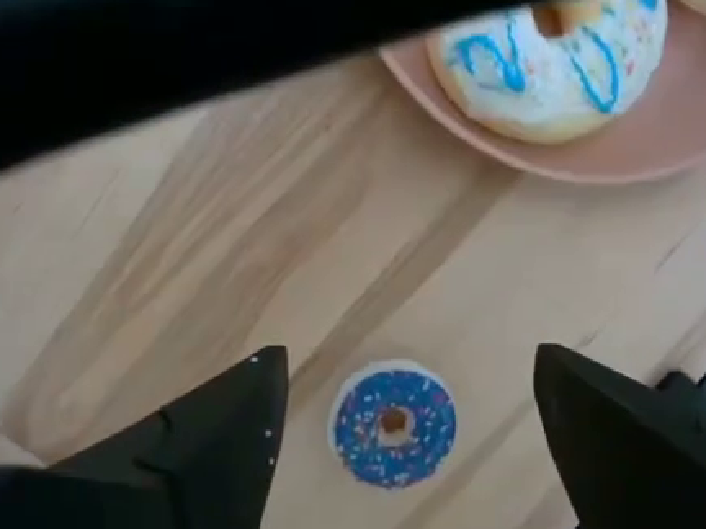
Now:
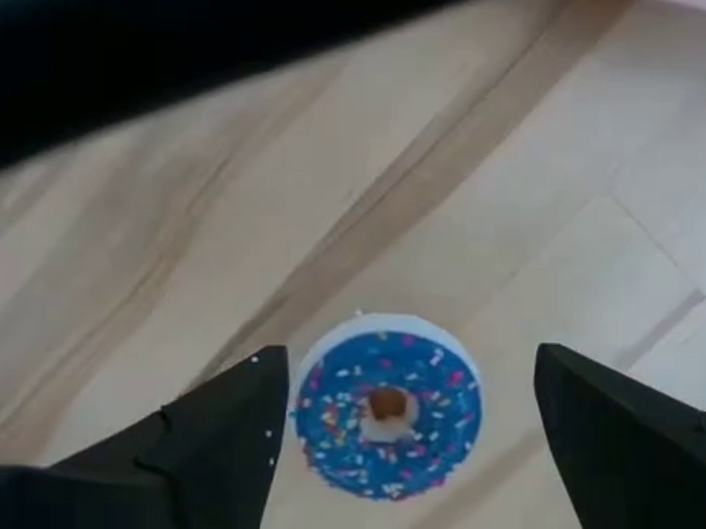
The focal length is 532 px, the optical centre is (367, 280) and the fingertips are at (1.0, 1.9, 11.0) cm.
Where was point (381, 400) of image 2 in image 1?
[388, 418]
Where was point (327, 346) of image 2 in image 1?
[355, 381]
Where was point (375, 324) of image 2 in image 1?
[384, 366]
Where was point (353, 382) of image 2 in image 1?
[375, 404]
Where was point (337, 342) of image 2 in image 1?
[362, 378]
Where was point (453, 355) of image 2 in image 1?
[436, 383]
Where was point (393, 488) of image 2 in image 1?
[401, 477]
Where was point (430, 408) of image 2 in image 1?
[424, 419]
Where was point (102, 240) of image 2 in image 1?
[196, 322]
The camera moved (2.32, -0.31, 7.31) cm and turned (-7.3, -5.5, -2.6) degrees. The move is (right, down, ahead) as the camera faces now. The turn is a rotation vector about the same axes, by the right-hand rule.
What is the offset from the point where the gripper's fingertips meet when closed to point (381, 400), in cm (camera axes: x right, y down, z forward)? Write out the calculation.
Match in image 1: (388, 418)
Lens distortion: small
Without the rotation = (388, 418) rotated by (7.3, 5.5, 2.6) degrees = (434, 350)
Shift in x = 434 - 381 = 53 px
Pixels from centre = 434 - 367 = 67 px
Depth = (focal length × move right - pixels from centre × move ahead) / shift = (532 × 2.32 - 67 × 7.31) / 53 = (1234.24 - 489.77) / 53 = 744.47 / 53 = 14.0 cm
Right of the camera = (x - centre x) × depth / focal length = (381 - 367) × 14.0 / 532 = 0.4 cm
Down from the camera = (y - centre y) × depth / focal length = (400 - 280) × 14.0 / 532 = 3.2 cm
From the fingertips = (right, down, depth) - fingertips = (0.4, 3.2, 14.0) - (1.0, 1.9, 11.0) = (-0.6, 1.3, 3.0) cm
Between the fingers? no
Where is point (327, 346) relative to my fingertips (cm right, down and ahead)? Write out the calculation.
Match in image 1: (355, 381)
Lens distortion: small
Without the rotation = (355, 381) rotated by (7.3, 5.5, 2.6) degrees = (403, 313)
Shift in x = 403 - 327 = 76 px
Pixels from centre = 403 - 367 = 36 px
Depth = (focal length × move right - pixels from centre × move ahead) / shift = (532 × 2.32 - 36 × 7.31) / 76 = (1234.24 - 263.16) / 76 = 971.08 / 76 = 12.8 cm
Right of the camera = (x - centre x) × depth / focal length = (327 - 367) × 12.8 / 532 = -1.0 cm
Down from the camera = (y - centre y) × depth / focal length = (346 - 280) × 12.8 / 532 = 1.6 cm
From the fingertips = (right, down, depth) - fingertips = (-1.0, 1.6, 12.8) - (1.0, 1.9, 11.0) = (-2.0, -0.3, 1.8) cm
Between the fingers? no
